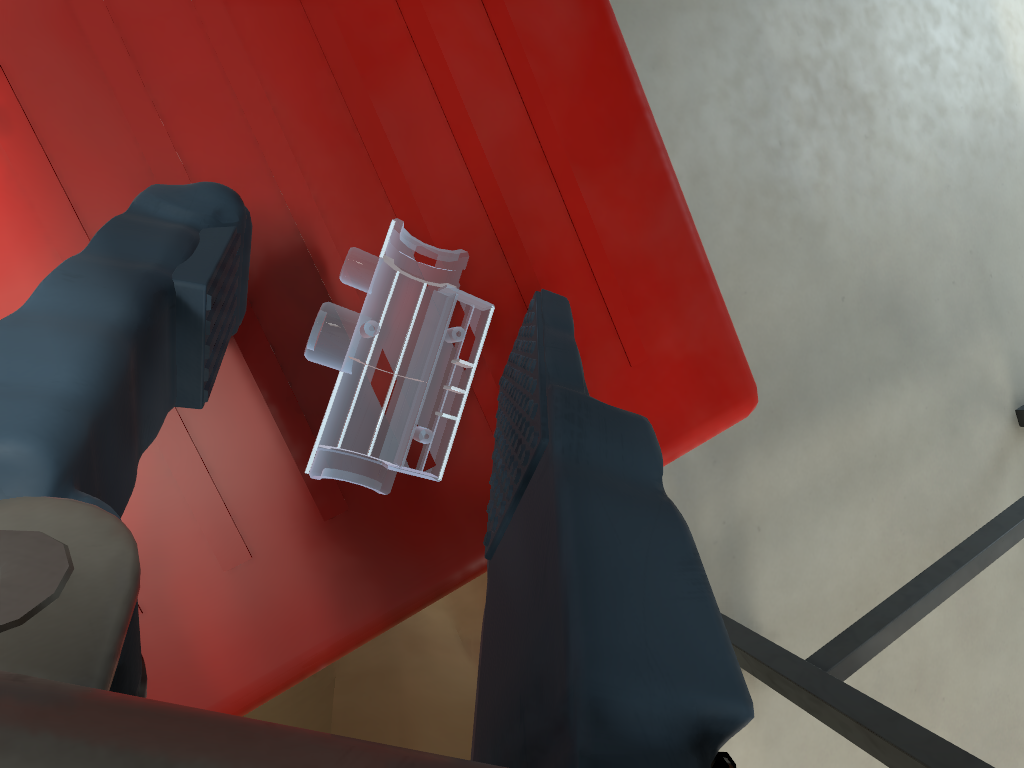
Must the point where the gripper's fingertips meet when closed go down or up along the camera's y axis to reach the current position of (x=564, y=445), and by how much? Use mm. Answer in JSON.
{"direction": "down", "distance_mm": 23}

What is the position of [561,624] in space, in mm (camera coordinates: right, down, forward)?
(5, 25, 52)

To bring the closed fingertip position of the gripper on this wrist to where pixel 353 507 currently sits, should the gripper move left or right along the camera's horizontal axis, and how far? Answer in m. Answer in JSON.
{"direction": "left", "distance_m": 0.051}

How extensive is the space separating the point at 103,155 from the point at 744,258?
0.80m

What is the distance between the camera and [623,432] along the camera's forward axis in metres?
0.09

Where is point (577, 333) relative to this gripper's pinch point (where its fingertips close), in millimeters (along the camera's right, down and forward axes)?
(23, -5, 40)

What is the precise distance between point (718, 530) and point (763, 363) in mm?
267

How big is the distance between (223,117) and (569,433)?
148 millimetres

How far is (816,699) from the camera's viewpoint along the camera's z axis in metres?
0.54

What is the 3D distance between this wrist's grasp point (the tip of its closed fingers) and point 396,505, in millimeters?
68

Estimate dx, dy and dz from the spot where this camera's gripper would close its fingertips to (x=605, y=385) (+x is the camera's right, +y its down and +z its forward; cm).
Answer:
(3.4, 1.4, 4.3)

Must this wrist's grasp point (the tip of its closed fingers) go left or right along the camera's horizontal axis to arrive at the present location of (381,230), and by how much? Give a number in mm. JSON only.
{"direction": "left", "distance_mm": 43}

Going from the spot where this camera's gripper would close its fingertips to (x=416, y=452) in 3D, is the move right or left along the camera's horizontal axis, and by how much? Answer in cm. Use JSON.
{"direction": "left", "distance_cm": 3.2}

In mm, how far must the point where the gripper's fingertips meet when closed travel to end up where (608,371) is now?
57

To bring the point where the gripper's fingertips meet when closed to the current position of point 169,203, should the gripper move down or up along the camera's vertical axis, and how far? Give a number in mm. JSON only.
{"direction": "up", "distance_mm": 23}

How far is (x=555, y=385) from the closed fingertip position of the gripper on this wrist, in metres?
0.06

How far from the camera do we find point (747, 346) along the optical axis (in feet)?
2.53

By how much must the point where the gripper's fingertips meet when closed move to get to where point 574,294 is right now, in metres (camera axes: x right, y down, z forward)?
(0.022, -0.019, 0.041)

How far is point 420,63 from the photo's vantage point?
16.9 centimetres

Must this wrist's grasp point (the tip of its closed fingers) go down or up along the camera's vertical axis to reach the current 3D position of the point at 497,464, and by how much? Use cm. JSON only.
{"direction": "down", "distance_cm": 3.1}
